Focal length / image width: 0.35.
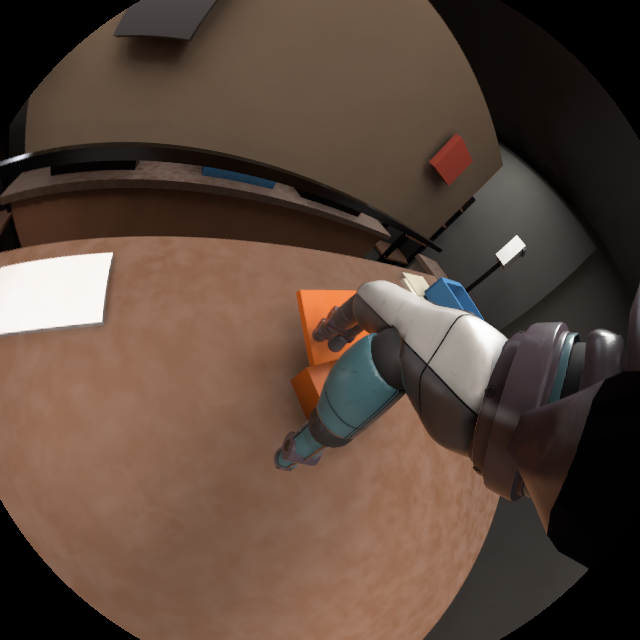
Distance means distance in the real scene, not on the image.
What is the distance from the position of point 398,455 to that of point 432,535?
0.218m

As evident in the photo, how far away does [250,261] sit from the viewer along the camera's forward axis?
0.400 meters

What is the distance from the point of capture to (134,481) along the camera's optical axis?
0.413 ft

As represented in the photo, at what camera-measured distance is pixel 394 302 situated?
0.107 meters

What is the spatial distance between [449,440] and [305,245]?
1.842 m

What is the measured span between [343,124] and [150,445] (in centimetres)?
73.8

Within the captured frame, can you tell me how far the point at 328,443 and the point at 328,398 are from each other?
30 millimetres

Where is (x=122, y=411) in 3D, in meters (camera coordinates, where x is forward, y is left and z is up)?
(0.159, 0.218, -0.101)

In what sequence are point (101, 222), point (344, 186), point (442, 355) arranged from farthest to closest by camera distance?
point (101, 222)
point (344, 186)
point (442, 355)

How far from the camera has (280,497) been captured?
20.3 cm

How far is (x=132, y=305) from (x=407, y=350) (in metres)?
0.327

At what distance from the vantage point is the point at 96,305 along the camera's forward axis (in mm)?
184

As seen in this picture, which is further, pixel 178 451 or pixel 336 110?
pixel 336 110

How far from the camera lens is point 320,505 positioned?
21.8cm

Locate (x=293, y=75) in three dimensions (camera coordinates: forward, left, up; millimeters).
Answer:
(259, 57, 523)

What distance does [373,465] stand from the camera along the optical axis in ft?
0.965

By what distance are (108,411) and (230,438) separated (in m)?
0.151

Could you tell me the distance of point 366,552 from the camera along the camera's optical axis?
19.1 cm

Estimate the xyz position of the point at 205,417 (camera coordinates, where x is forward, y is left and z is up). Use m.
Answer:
(0.217, 0.133, -0.114)

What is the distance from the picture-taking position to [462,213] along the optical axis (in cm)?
202.2

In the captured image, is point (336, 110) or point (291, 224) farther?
point (291, 224)

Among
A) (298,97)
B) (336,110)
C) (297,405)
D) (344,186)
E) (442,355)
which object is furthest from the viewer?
(344,186)
